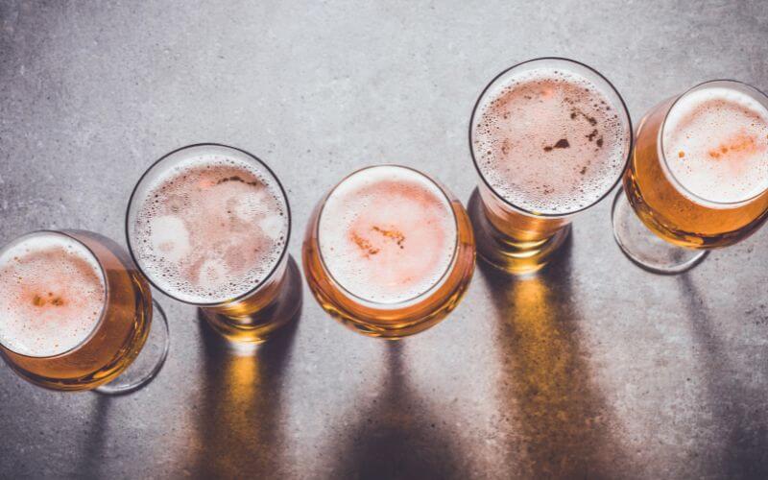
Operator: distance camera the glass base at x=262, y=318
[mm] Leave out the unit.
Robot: 566
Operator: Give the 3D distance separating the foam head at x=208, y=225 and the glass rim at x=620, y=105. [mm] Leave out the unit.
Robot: 235
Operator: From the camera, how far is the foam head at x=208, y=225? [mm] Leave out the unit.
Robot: 514
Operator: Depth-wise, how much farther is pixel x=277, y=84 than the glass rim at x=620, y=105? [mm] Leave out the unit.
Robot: 82
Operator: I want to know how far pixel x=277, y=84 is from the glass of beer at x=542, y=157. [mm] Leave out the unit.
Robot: 180
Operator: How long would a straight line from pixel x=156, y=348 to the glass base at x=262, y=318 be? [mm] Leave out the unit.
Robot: 72
